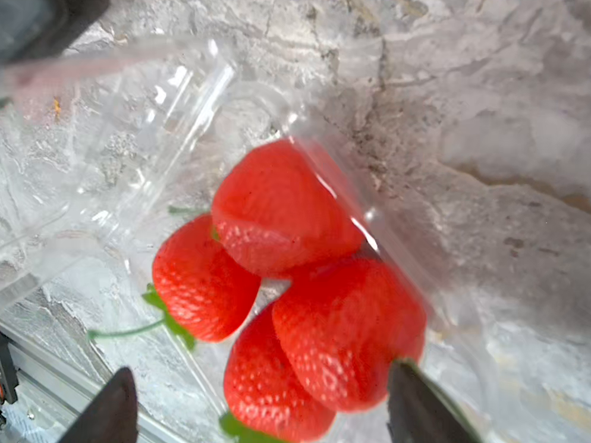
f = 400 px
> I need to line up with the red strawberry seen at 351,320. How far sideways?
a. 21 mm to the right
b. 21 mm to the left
a. 21 mm to the right
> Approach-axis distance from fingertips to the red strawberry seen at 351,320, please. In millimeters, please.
14 mm
